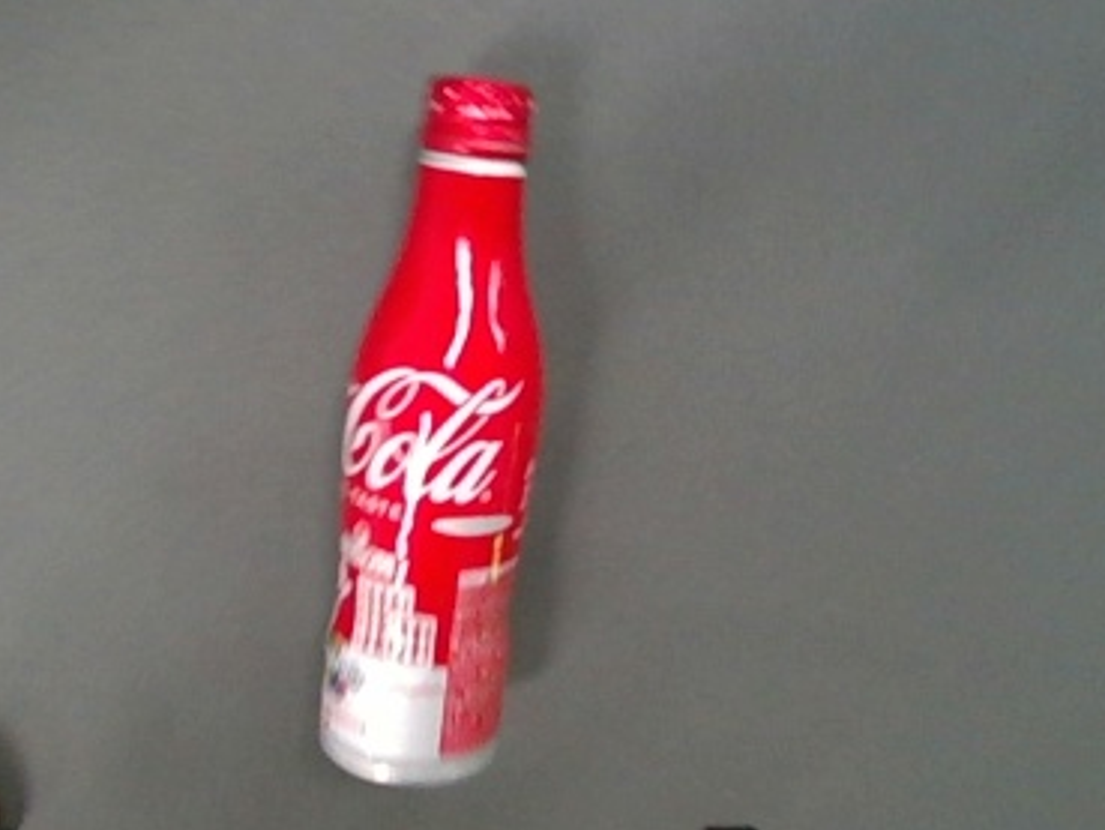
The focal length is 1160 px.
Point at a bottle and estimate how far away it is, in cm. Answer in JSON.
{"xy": [435, 453], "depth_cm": 27.7}
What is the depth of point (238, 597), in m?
0.346
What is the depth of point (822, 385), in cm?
33.7
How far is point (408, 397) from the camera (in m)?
0.276
